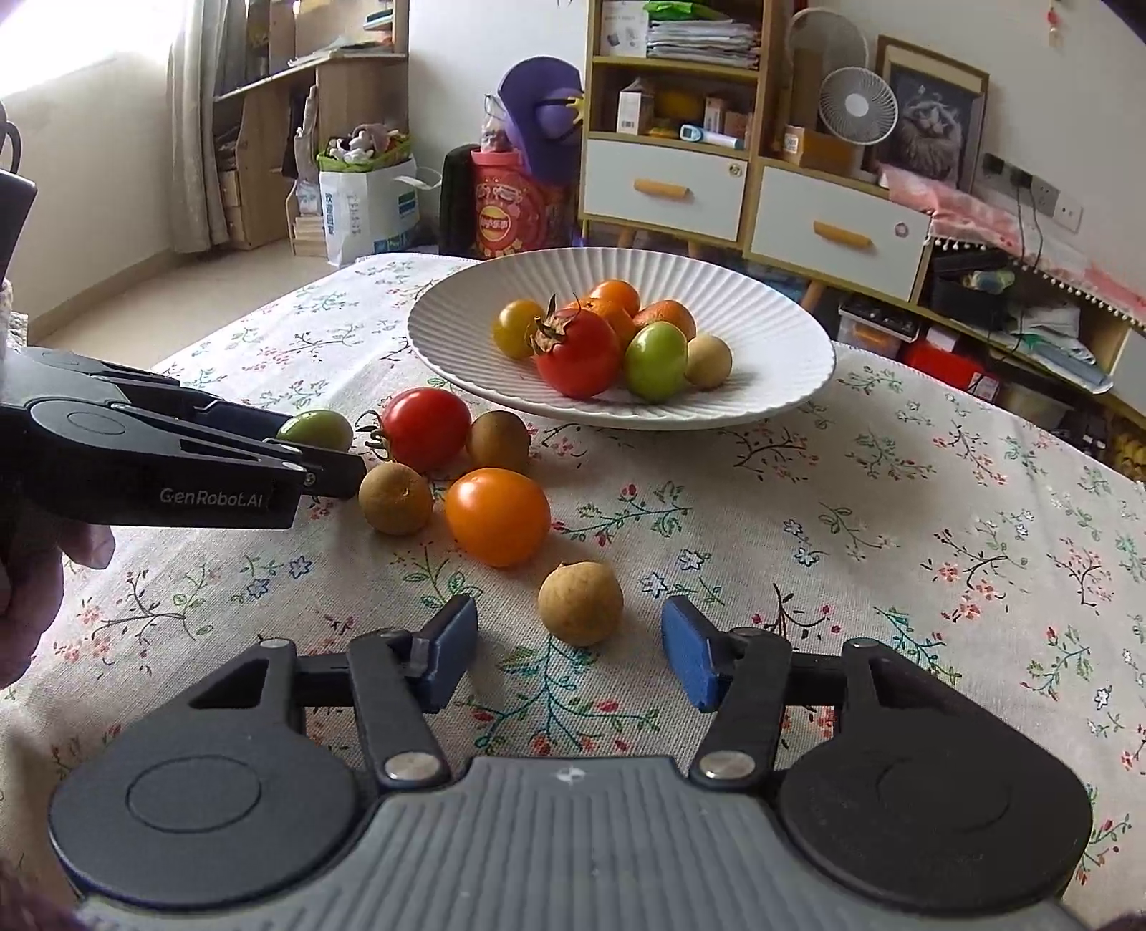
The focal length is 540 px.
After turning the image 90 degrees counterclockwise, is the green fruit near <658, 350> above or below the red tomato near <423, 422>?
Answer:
Above
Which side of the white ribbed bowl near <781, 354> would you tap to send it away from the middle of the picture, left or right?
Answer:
Left
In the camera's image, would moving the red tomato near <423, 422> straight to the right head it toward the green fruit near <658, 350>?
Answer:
Yes
